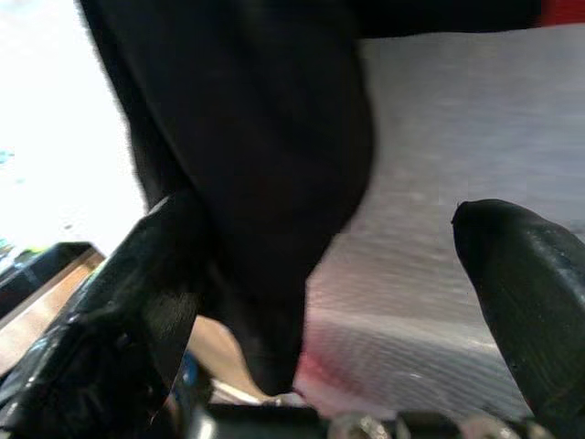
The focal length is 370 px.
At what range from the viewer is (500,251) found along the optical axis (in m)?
0.08

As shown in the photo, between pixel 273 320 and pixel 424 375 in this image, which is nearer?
pixel 273 320

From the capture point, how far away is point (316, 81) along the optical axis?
0.08 m

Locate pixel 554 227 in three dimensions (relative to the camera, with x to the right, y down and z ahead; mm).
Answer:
(49, 3, 70)

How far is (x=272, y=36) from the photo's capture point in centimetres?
7.7

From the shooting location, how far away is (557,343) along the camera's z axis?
2.37 inches

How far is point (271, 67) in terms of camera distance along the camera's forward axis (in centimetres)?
7.9

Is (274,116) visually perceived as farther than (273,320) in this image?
No

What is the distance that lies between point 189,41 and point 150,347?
5.9 cm

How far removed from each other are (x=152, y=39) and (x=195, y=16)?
0.01m

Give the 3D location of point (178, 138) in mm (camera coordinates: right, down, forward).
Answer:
(-26, -16, 83)

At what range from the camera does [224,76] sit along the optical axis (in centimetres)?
7.8

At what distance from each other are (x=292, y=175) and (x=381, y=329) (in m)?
0.16

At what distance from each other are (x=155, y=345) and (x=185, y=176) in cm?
4.4

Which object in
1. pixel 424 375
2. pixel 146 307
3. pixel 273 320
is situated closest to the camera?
pixel 146 307

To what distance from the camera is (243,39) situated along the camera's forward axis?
7.6 centimetres

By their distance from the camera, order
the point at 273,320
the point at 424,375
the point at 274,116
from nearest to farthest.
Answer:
the point at 274,116 < the point at 273,320 < the point at 424,375

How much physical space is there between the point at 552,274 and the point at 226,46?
0.07m

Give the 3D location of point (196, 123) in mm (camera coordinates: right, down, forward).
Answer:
(-22, -19, 81)

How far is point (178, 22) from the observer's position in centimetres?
7.4

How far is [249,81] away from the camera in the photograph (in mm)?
80

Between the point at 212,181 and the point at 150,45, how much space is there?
3.1 centimetres

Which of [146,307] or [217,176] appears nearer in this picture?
[146,307]
